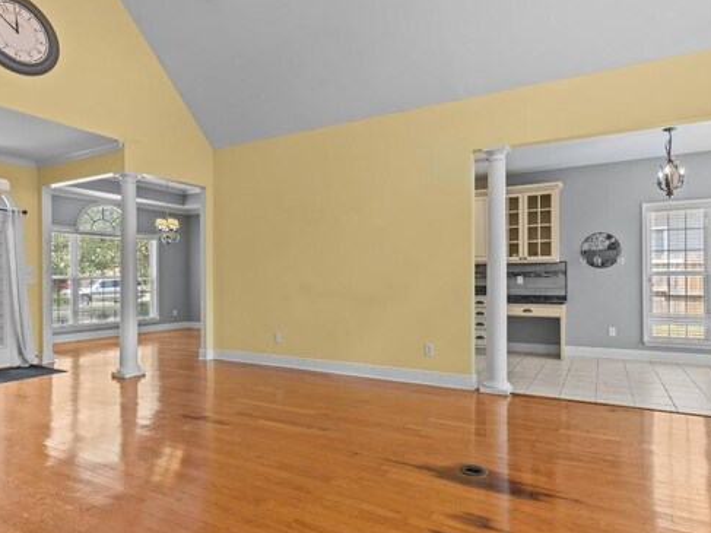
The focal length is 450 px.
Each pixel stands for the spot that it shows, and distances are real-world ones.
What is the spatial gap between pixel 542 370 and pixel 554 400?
1.44 m

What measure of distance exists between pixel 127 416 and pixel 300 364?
234 cm

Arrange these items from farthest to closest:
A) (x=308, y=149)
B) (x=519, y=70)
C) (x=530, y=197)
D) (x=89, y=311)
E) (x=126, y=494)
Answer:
(x=89, y=311), (x=530, y=197), (x=308, y=149), (x=519, y=70), (x=126, y=494)

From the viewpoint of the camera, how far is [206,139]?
653cm

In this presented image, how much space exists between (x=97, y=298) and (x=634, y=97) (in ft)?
30.2

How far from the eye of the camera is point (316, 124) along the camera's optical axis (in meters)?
5.71

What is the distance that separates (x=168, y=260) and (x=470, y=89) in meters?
7.83

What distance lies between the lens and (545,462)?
2.95 metres

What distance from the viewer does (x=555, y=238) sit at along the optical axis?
6681 mm

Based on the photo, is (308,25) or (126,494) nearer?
(126,494)

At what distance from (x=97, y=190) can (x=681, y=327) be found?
31.7 feet

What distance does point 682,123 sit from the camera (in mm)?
3948

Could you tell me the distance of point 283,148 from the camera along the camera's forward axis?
6023mm

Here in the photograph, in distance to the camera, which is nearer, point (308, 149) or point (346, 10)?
point (346, 10)

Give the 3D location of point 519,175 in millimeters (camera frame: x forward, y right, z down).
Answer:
(7190, 2559, -1417)

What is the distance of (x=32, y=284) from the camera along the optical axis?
242 inches

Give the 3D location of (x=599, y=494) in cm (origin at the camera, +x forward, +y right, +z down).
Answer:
(253, 135, 126)

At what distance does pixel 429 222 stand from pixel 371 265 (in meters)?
0.86

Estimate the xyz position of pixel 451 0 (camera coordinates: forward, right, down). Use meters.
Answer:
(4.07, 0.85, -2.35)

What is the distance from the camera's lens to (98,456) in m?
3.01

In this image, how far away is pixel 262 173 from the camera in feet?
20.3

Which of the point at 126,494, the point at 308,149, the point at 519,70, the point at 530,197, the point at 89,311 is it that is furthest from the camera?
the point at 89,311

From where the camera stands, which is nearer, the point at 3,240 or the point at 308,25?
the point at 308,25
